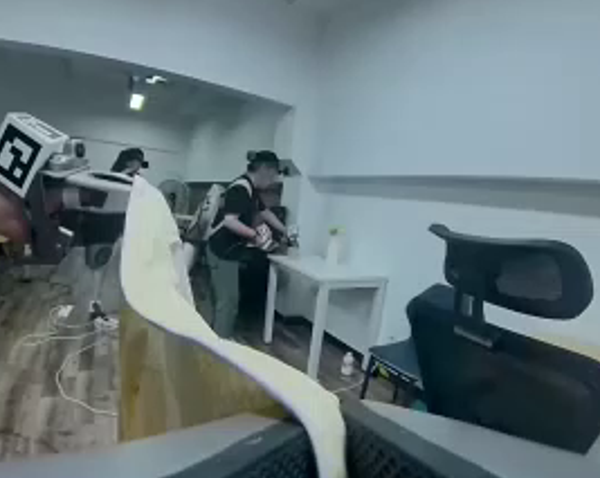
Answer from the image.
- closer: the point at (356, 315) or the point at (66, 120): The point at (356, 315).
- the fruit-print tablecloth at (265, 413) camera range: No fruit-print tablecloth visible.
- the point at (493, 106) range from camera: 1.66 m.
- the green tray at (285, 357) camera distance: No green tray in view.
